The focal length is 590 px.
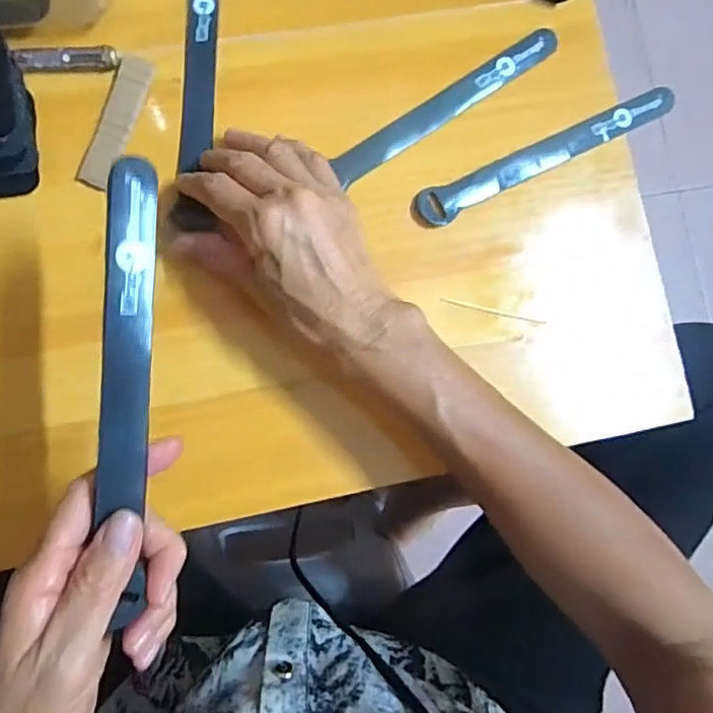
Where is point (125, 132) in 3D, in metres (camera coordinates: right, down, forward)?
(-0.145, -0.140, 0.350)

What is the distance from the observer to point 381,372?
30.9 cm

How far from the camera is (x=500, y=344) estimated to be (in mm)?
403

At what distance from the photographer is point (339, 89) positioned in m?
0.388

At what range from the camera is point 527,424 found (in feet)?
1.061

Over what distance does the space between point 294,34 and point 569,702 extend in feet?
1.792

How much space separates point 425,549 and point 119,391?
0.545m

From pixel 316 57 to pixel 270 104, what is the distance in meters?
0.047

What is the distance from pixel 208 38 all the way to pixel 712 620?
0.424m

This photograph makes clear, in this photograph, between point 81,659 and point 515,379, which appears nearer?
point 81,659

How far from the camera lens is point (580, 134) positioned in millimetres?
413

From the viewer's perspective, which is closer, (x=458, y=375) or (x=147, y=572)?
(x=147, y=572)

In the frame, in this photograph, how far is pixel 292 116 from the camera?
1.246 ft

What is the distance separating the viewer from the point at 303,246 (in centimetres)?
30.0

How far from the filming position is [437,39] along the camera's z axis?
0.401m

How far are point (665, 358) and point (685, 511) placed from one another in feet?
0.463

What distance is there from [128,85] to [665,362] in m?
0.394

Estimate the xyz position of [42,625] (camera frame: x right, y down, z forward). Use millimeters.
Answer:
(-124, 105, 228)

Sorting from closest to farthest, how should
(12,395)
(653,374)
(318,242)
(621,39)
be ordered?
(318,242) → (12,395) → (653,374) → (621,39)

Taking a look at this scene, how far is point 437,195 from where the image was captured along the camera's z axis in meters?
0.392

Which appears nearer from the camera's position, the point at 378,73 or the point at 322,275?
the point at 322,275

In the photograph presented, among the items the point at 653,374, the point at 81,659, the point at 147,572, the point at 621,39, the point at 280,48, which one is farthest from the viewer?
the point at 621,39

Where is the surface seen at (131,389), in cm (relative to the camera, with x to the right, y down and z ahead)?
(-9.8, 1.4, 24.9)
